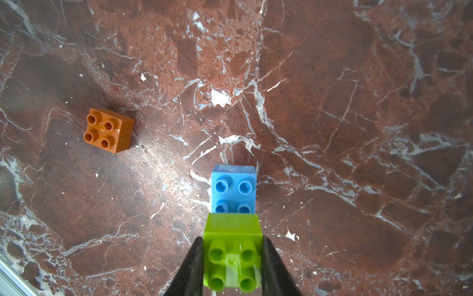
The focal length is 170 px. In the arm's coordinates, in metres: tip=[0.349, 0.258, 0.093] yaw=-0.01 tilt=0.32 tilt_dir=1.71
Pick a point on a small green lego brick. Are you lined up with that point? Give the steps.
Small green lego brick: pixel (232, 235)
Spot straight below the gripper: (232, 244)
Error right in the image ≈ 0.001 m
Error up in the image ≈ 0.010 m
Image right, in the arm's axes = (cos(yaw), sin(yaw)) = (cos(-0.01), sin(-0.01)) = (1.000, -0.010)
Image up, in the arm's axes = (-sin(yaw), cos(yaw)) = (0.010, 1.000)
Move = error right × image right + error up × image up = 0.001 × (1.000, -0.010) + 0.010 × (0.010, 1.000) = (0.001, 0.010) m
Goal = tip + move = (0.349, 0.258) + (0.001, 0.010) = (0.350, 0.268) m
Length of the move = √(0.001² + 0.010²) = 0.010 m
Lined up (within 0.02 m)? 0.010 < 0.02, so yes
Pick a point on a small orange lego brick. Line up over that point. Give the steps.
Small orange lego brick: pixel (109, 131)
Spot straight below the gripper: (232, 244)
Error right in the image ≈ -0.115 m
Error up in the image ≈ 0.057 m
Image right, in the arm's axes = (cos(yaw), sin(yaw)) = (cos(-0.01), sin(-0.01)) = (1.000, -0.010)
Image up, in the arm's axes = (-sin(yaw), cos(yaw)) = (0.010, 1.000)
Move = error right × image right + error up × image up = -0.115 × (1.000, -0.010) + 0.057 × (0.010, 1.000) = (-0.114, 0.058) m
Goal = tip + move = (0.349, 0.258) + (-0.114, 0.058) = (0.235, 0.316) m
Length of the move = √((-0.114)² + 0.058²) = 0.128 m
Lined up already (within 0.02 m)? 0.128 ≥ 0.02, so no
